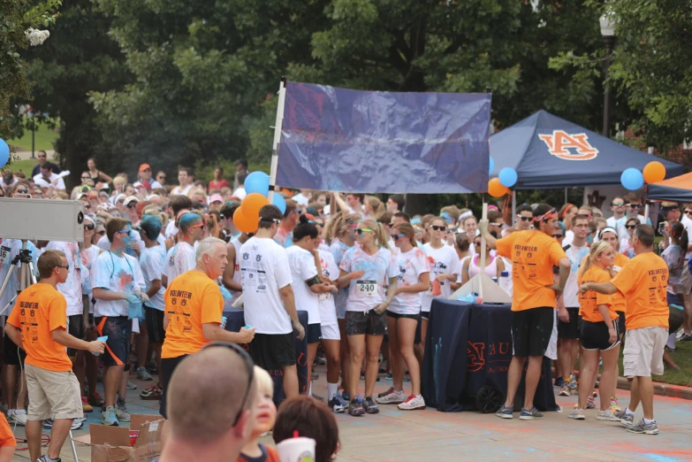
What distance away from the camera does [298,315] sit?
9586mm

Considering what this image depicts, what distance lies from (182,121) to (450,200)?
761 cm

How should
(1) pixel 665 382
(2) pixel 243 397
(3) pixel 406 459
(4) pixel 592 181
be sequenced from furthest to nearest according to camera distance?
(4) pixel 592 181 > (1) pixel 665 382 > (3) pixel 406 459 > (2) pixel 243 397

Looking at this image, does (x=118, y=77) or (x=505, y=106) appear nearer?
(x=505, y=106)

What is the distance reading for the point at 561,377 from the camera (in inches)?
474

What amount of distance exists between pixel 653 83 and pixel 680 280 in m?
3.90

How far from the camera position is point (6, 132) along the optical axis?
30.0 feet

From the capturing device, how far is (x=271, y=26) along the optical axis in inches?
942

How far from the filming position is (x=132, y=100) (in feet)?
80.0

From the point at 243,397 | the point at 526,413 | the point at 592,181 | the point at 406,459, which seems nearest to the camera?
the point at 243,397

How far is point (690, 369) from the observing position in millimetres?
12883

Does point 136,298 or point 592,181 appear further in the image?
point 592,181

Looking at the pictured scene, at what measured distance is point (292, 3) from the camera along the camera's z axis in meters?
23.4

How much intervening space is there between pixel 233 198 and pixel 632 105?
9.44 metres

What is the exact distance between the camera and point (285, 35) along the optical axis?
23.5 metres

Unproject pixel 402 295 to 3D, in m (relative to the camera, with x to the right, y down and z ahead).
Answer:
(0.64, 0.72, 10.60)

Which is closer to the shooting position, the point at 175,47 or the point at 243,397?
the point at 243,397

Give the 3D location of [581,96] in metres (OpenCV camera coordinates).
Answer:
(5.54, -3.16, 22.14)

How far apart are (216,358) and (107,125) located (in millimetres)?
27206

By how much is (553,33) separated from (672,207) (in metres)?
6.79

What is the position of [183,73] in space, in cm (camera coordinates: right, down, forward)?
(-392, -380, 2261)

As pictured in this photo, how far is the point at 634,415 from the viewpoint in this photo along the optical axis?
10000 millimetres

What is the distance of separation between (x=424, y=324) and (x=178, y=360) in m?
4.87
